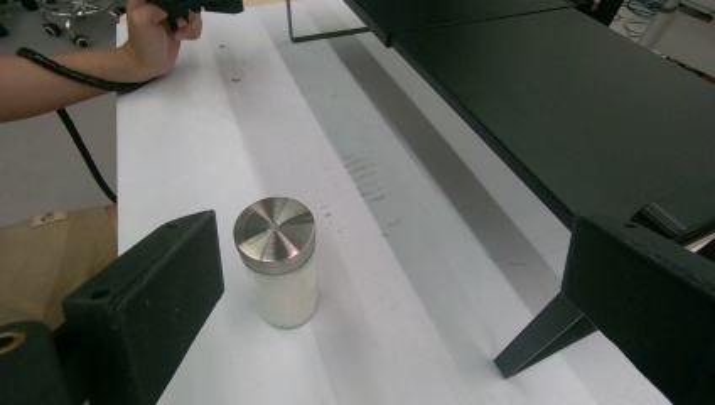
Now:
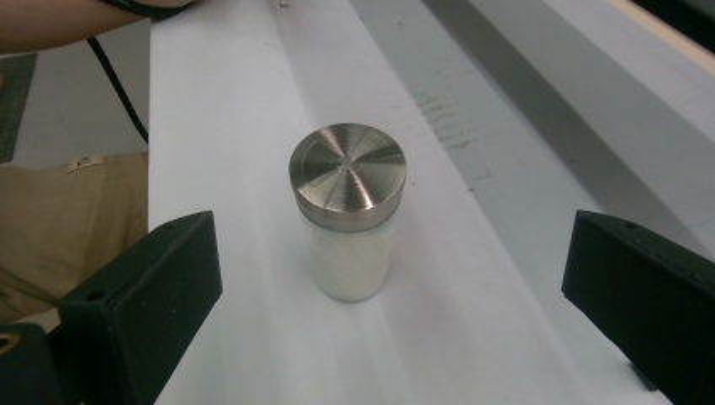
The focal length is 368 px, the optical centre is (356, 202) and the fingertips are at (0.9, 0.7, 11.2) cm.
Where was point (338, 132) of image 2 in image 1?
[266, 204]
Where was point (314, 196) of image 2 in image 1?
[251, 251]
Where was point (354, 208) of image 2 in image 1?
[281, 258]
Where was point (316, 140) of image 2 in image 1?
[252, 211]
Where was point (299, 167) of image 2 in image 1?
[240, 231]
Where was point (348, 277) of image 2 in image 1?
[283, 309]
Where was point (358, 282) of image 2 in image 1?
[291, 312]
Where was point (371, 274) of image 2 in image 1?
[301, 305]
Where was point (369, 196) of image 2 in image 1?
[291, 248]
